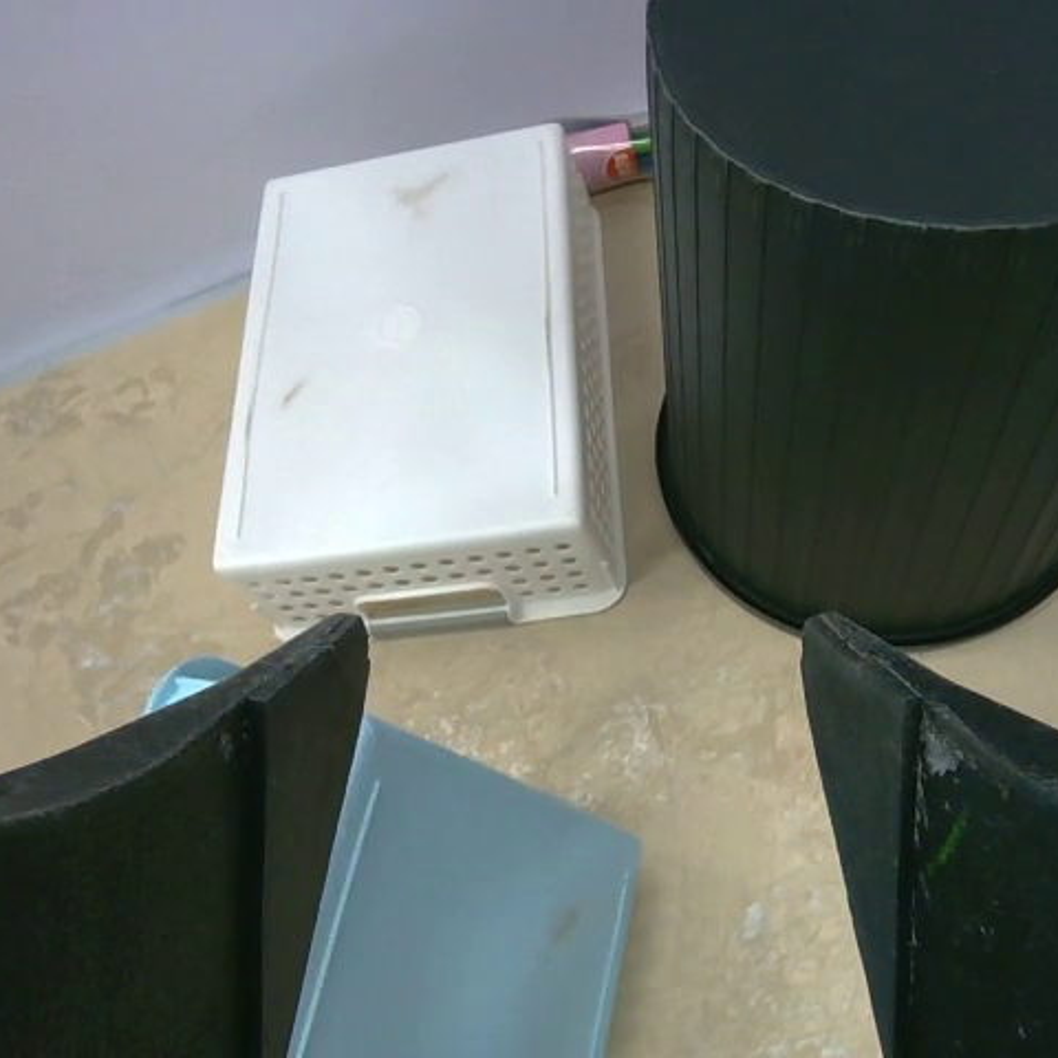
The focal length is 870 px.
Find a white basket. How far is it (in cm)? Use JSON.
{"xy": [422, 479], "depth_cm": 42.7}
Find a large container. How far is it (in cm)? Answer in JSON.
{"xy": [955, 221], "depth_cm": 20.5}
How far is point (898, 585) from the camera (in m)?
0.38
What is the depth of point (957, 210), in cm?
20.6
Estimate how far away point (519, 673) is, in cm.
46.6
